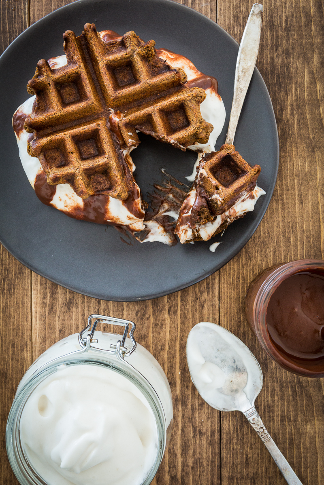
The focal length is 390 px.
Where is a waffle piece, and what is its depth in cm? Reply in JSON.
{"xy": [101, 101], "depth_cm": 29.3}
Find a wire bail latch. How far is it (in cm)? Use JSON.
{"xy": [114, 347], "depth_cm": 25.2}
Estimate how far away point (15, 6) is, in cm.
31.3
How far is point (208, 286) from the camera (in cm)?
31.7
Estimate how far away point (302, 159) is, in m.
0.319
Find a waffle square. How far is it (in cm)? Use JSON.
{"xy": [225, 178], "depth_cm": 29.1}
